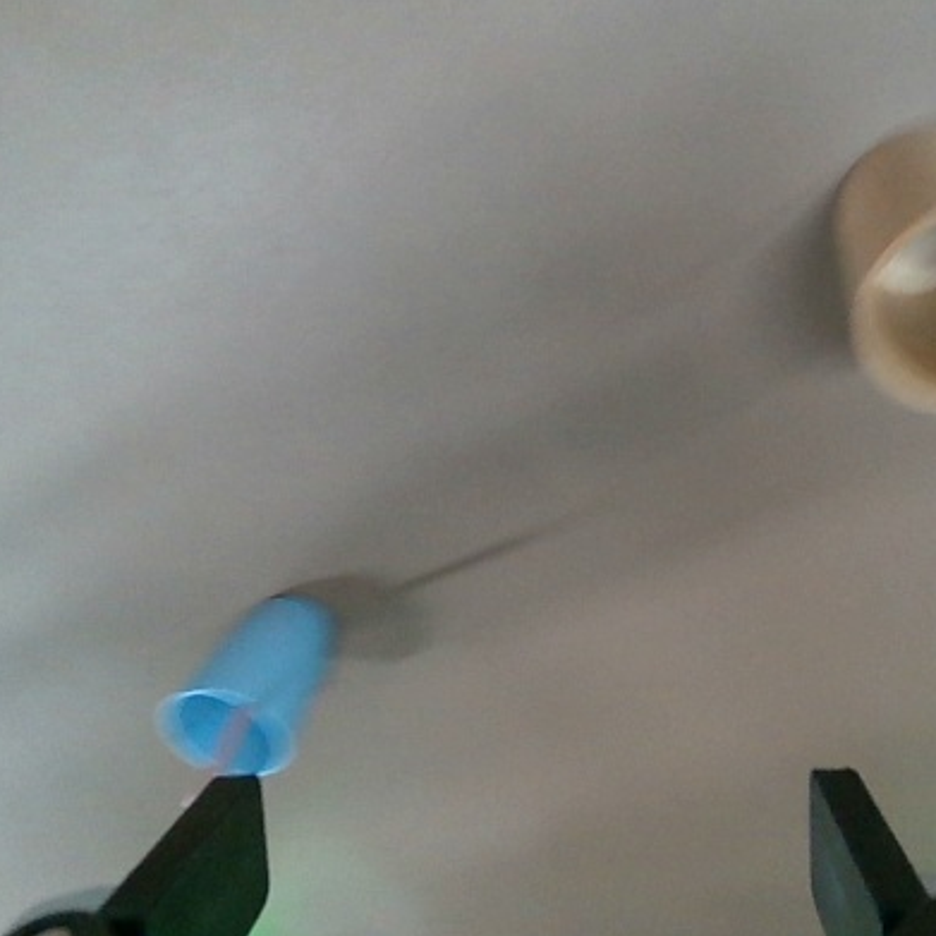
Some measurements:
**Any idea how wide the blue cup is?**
7.2cm

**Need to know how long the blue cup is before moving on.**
12.6cm

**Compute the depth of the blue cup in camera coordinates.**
58.4cm

